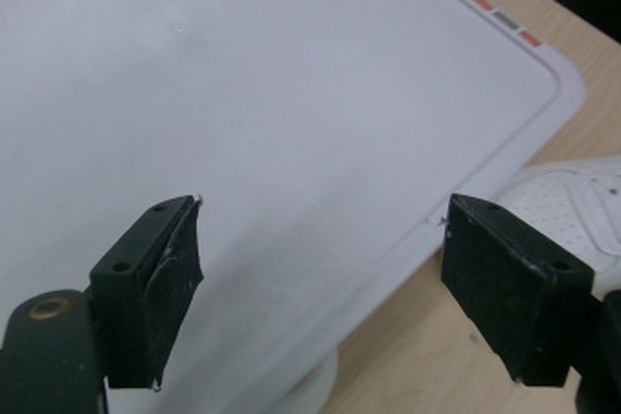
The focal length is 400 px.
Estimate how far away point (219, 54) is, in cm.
16.4
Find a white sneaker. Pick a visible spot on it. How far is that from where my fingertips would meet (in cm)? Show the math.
Where the fingertips would meet: pixel (317, 223), depth ≈ 11.4 cm
White sneaker: pixel (596, 201), depth ≈ 26.4 cm
Ahead = object depth - fingertip depth = 26.4 - 11.4 = 15.0 cm
Right of the fingertips ≈ 19.9 cm
Down from the fingertips ≈ -0.5 cm
Total distance = √(ahead² + right² + down²) = √(15.0² + 19.9² + (-0.5)²) = 24.9 cm
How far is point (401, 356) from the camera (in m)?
0.28
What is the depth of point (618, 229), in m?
0.25
